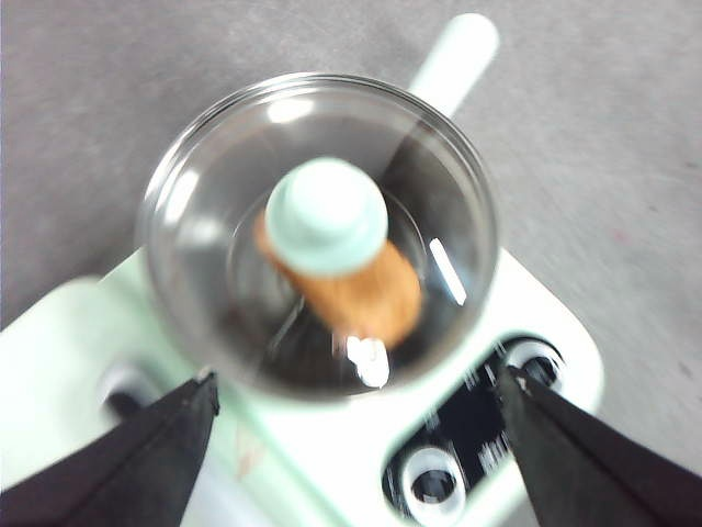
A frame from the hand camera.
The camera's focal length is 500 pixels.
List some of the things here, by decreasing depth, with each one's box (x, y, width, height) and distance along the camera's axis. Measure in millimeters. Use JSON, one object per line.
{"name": "toy stove", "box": [0, 15, 603, 512], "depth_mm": 271}
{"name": "orange toy food", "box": [254, 214, 167, 136], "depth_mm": 223}

